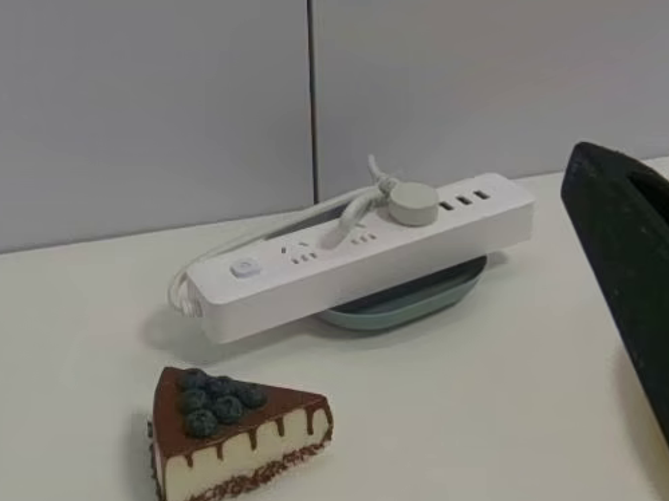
is the spot at pixel (515, 118) closer than 10 inches to the camera
A) No B) Yes
A) No
What's the camera's distance to the spot at pixel (10, 346)?
A) 10.4 inches B) 4.9 inches C) 22.1 inches
C) 22.1 inches
Of the small grey-blue dish at (406, 302) and the cake slice at (237, 436), which one is farther from the camera?
A) the cake slice B) the small grey-blue dish
B) the small grey-blue dish
Quick check: how far is the small grey-blue dish at (406, 302) from the cake slice at (237, 436)?
A) 6.7 inches B) 3.9 inches
A) 6.7 inches
